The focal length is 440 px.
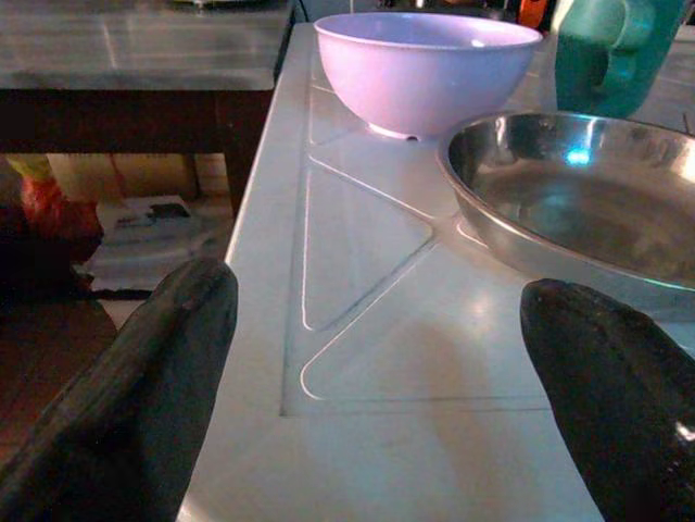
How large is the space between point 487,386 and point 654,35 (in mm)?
262

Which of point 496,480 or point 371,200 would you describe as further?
point 371,200

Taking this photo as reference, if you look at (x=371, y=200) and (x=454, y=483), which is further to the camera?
(x=371, y=200)

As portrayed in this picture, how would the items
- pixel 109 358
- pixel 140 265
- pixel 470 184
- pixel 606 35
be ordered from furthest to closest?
pixel 140 265 > pixel 606 35 > pixel 470 184 > pixel 109 358

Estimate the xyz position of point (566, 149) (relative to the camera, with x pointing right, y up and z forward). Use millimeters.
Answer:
(119, 62, 242)

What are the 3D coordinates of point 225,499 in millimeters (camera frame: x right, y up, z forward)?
(-29, -55, 102)

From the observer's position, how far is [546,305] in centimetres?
8.9

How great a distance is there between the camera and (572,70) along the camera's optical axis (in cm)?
29.5

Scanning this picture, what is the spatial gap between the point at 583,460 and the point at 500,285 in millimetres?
97

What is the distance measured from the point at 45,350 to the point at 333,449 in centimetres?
118.1

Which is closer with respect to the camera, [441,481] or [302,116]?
[441,481]

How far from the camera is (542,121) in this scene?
241 mm

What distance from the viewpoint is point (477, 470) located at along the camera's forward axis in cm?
11.0

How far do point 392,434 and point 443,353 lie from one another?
0.111 feet

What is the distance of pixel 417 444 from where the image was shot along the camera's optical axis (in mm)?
115

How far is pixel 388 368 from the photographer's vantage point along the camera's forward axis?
13.6 centimetres

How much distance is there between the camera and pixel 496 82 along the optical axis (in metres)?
0.240

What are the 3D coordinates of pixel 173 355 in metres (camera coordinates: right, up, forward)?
(-0.026, -0.014, 0.067)

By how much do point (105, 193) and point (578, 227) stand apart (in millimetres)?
979

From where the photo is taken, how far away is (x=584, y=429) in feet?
0.248

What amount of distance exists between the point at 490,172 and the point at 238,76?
0.985ft

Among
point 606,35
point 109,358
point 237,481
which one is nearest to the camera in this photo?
point 109,358

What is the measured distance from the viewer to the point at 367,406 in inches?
4.90
